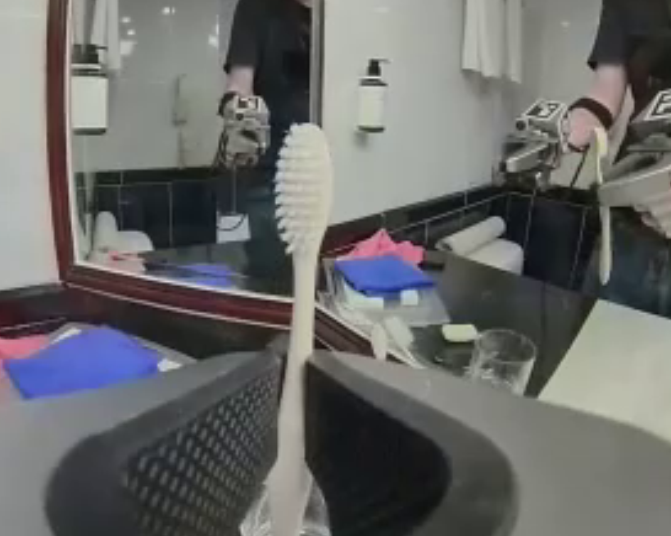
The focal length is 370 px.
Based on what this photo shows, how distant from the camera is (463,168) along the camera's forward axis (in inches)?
48.92

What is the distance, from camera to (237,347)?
503 millimetres

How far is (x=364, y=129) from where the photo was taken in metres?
0.789

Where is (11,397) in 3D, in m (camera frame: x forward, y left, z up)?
(0.347, 0.361, -0.174)

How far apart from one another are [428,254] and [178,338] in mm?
667

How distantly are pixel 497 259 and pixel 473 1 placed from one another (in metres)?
0.884

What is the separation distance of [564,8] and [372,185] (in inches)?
47.44

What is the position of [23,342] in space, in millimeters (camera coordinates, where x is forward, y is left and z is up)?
(457, 450, -139)

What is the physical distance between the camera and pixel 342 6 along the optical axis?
2.201 feet

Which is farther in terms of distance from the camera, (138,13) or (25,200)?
(138,13)

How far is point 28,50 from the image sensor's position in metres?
0.346

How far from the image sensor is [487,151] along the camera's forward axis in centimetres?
135.1

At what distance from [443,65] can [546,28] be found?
0.721m

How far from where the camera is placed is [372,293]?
0.666m

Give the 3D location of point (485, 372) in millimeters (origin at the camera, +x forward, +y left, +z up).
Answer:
(463, -184, -134)

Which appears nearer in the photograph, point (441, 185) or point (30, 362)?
point (30, 362)

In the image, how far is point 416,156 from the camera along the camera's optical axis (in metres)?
1.023

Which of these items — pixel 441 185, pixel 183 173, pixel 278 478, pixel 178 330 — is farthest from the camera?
pixel 183 173

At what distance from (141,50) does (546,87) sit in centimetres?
179.9

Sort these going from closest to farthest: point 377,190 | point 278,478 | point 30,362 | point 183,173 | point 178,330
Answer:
point 278,478
point 30,362
point 178,330
point 377,190
point 183,173

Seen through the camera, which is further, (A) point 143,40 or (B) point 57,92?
(A) point 143,40

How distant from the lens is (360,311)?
63.8cm

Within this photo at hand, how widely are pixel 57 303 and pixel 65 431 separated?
1.990 ft
